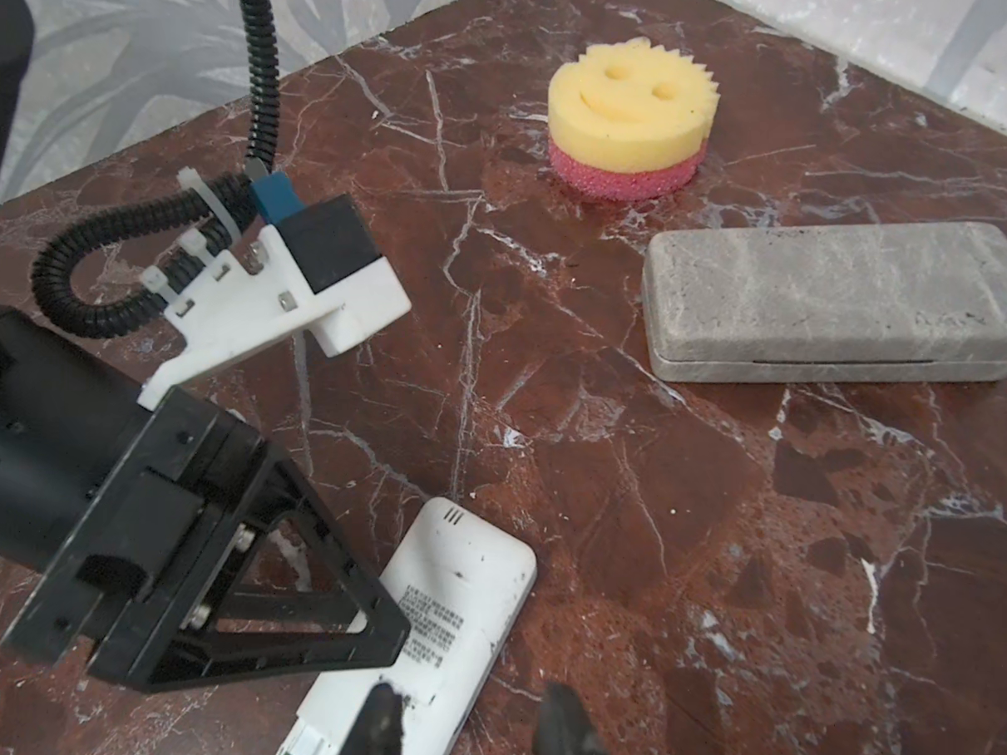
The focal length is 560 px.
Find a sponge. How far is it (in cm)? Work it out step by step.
Pixel: (631, 101)
Endpoints: (548, 118), (713, 118)
Span in pixels = 713 - 548 = 165 px
Physical span ≈ 9.4 cm
Depth = focal length * physical span / span in pixels = 560 * 9.4 / 165 = 31.9 cm
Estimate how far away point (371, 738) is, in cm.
7.8
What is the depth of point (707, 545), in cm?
23.6
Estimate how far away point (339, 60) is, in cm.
47.2
